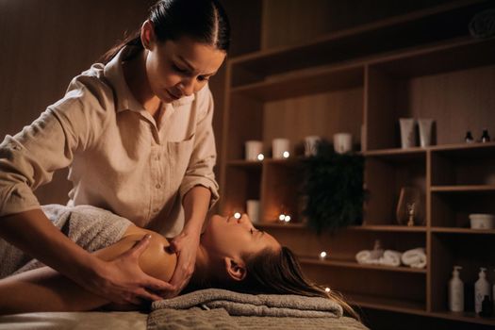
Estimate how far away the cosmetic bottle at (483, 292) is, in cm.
244.9
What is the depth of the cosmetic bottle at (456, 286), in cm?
249.4
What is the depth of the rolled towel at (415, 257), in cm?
259.6
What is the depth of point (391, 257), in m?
2.693
